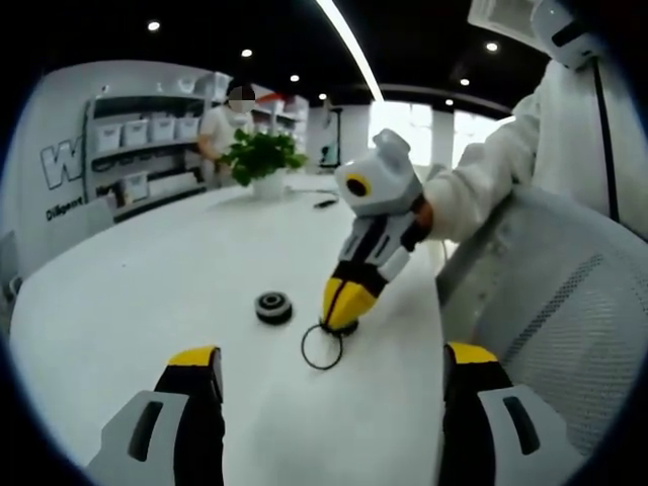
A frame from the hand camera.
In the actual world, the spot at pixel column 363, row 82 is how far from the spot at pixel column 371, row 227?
495.6 cm.
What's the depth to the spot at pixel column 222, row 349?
18.2 cm.
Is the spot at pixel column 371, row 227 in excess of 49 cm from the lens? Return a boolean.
False
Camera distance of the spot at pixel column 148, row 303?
22.6 cm.
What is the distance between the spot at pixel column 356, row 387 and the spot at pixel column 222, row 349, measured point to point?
13.6 cm.
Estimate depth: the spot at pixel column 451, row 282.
30.4 cm.
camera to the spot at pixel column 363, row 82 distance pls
359.0 cm.
